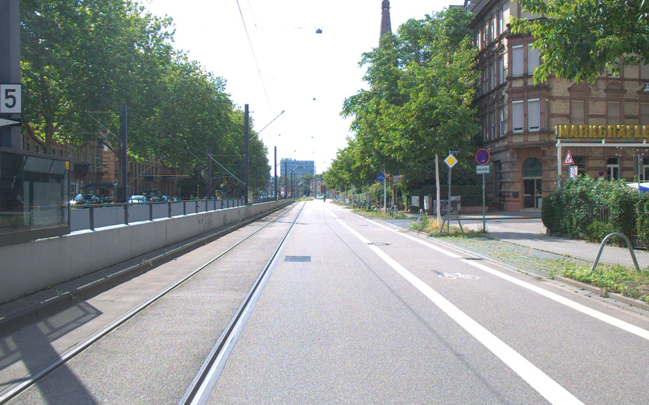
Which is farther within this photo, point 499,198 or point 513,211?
point 499,198

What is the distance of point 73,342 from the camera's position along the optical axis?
616 cm

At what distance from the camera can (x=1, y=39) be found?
7710 millimetres

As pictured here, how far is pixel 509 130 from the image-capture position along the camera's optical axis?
4106cm

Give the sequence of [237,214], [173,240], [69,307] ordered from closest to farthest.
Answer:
[69,307] → [173,240] → [237,214]

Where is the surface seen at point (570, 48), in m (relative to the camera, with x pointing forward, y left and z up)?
(8.66, -3.71, 2.22)

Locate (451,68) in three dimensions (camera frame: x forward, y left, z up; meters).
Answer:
(24.37, -5.40, 5.42)

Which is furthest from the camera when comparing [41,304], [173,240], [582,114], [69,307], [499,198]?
[499,198]

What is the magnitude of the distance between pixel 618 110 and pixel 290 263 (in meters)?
37.0

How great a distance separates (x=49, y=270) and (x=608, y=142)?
19.5 metres

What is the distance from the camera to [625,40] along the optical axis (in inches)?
310

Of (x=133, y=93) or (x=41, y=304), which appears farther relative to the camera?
(x=133, y=93)

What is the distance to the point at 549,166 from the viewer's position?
4049 cm

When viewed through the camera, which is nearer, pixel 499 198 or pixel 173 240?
pixel 173 240

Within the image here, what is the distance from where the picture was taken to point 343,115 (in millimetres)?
52696

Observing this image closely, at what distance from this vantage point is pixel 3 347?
232 inches

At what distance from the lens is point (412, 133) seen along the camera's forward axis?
990 inches

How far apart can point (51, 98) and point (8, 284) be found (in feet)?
123

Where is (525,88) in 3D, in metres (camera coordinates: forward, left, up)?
(39.84, -13.94, 7.52)

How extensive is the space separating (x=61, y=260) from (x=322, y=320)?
14.7 feet

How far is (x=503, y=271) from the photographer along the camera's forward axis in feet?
39.6

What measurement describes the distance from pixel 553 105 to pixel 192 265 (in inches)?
1354

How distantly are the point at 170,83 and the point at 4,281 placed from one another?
6015 centimetres
